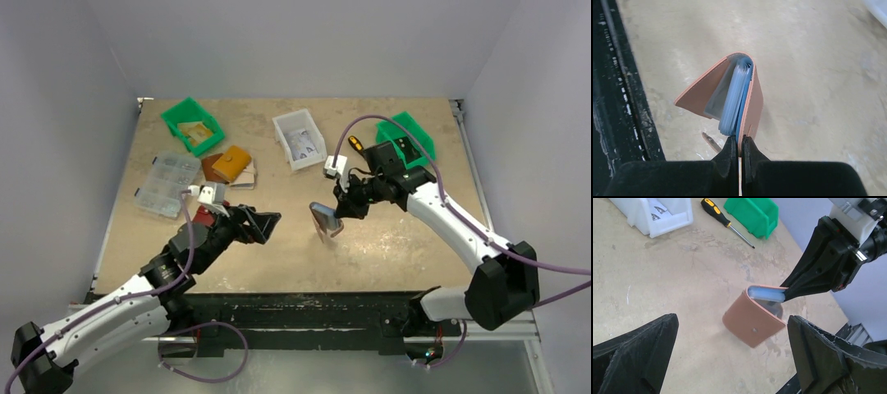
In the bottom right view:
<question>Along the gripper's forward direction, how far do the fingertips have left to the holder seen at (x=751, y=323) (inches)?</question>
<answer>2.7 in</answer>
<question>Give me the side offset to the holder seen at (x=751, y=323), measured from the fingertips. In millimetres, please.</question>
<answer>right: 21 mm</answer>
